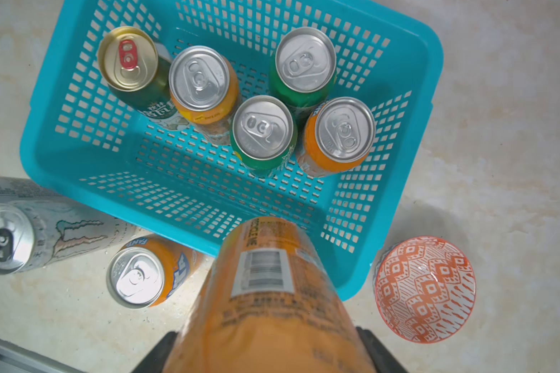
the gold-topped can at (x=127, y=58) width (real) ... 5cm
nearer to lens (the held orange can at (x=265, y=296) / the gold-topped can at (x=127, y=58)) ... the held orange can
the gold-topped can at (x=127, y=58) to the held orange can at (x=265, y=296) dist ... 23cm
